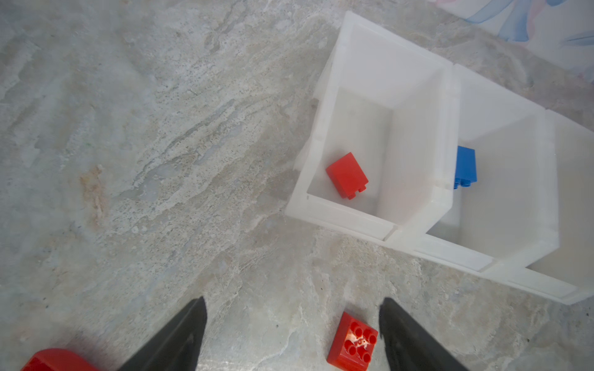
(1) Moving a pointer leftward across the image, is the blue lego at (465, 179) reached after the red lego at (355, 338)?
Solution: no
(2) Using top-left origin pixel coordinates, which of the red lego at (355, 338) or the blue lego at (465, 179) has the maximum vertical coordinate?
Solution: the red lego
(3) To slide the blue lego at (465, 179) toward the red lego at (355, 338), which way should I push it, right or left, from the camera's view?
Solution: left
